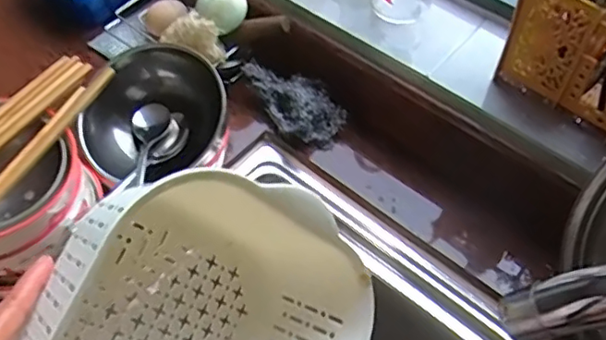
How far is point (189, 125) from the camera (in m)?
0.497
